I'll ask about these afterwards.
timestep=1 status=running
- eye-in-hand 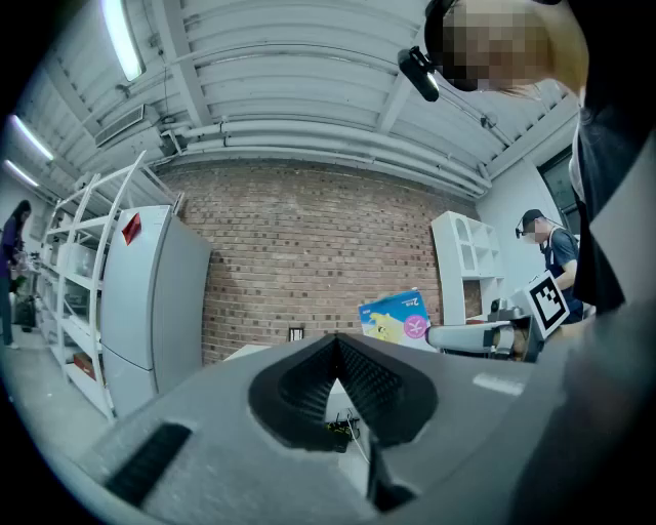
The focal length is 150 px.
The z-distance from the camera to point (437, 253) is 1.4 m.
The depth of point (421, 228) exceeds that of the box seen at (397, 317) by 1.3 m.
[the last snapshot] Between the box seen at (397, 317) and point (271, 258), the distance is 1.1 m.
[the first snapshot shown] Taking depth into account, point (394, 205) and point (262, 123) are 1.5 m apart.
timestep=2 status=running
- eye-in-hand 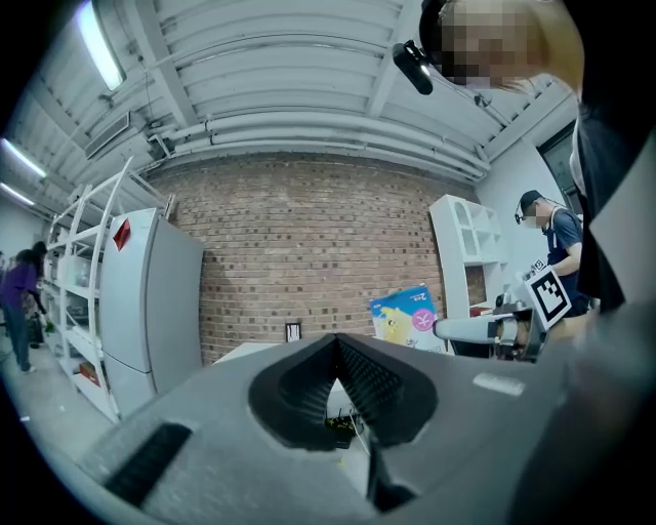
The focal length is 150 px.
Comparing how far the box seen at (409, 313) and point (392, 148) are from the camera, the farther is point (392, 148).
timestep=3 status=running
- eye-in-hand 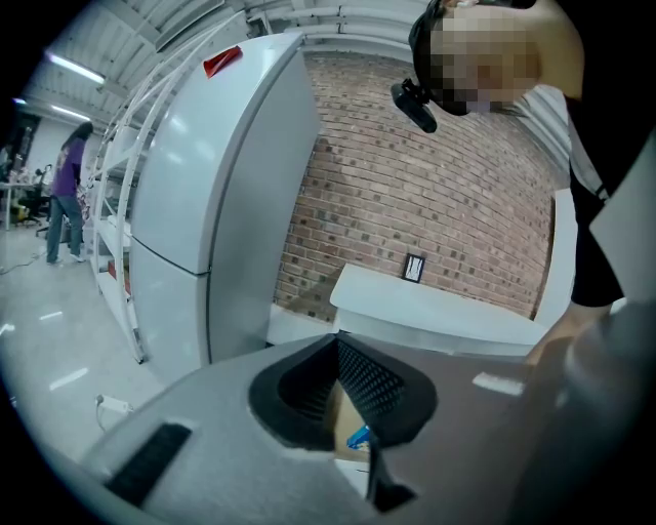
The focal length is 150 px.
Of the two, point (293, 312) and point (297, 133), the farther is point (293, 312).
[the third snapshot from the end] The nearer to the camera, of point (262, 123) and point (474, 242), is point (262, 123).
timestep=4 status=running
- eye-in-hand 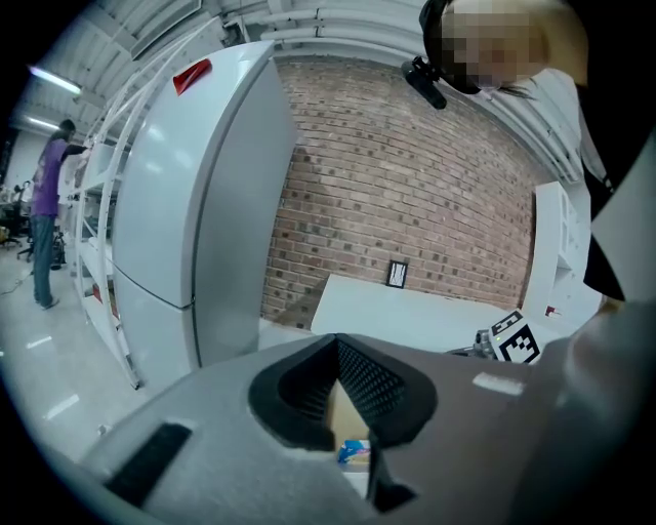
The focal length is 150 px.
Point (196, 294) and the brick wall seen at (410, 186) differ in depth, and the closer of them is point (196, 294).
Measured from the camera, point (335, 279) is 0.8 m away.
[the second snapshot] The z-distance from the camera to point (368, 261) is 1.3 m.
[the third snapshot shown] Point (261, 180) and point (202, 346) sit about 0.6 m from each other.
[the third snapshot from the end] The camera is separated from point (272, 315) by 1.1 m.
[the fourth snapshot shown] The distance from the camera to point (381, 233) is 0.8 m.
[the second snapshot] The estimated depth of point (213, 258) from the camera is 1.1 m.
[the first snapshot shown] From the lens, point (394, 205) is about 1.5 m away.
